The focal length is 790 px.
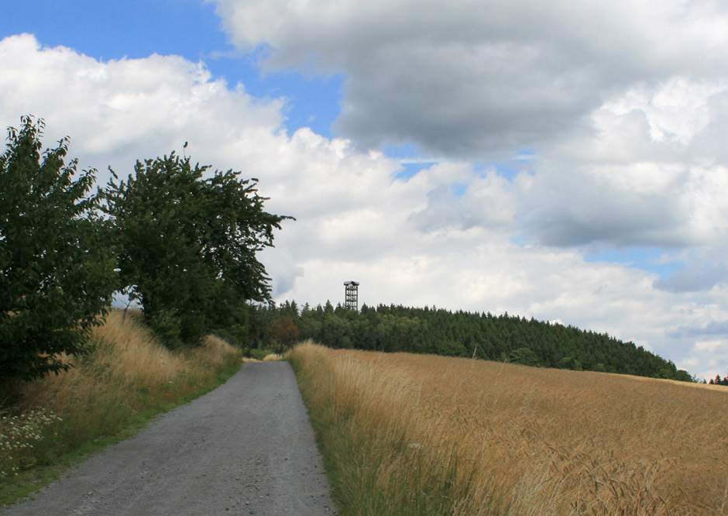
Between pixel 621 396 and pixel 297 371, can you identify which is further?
pixel 297 371

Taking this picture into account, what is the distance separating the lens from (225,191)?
4305cm

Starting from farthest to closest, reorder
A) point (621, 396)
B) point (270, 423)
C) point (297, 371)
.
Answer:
point (297, 371), point (621, 396), point (270, 423)

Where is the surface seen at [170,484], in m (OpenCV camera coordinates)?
(-2.38, 2.79, 9.48)

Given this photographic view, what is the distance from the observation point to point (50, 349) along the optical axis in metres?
11.5

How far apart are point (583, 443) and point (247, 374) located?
91.8ft

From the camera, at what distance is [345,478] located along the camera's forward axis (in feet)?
30.9

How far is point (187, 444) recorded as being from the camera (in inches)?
506

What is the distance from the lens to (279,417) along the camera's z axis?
17.4 meters

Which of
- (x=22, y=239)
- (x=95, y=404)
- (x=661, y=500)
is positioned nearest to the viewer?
(x=661, y=500)

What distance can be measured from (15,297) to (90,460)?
254cm

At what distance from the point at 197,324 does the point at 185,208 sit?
200 inches

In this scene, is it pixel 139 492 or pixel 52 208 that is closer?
pixel 139 492

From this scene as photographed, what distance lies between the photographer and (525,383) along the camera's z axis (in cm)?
2296

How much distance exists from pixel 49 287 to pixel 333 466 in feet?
16.0

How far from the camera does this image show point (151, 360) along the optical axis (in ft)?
73.4

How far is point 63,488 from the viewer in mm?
9146

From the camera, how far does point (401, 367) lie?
2885 cm

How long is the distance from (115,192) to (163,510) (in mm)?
29954

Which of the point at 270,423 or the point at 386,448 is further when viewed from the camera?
the point at 270,423

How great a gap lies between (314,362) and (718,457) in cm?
2624

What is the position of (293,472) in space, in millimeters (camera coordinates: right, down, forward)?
(-973, 2967, 10700)

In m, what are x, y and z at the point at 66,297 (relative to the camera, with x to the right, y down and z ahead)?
(-4.32, 0.59, 11.36)
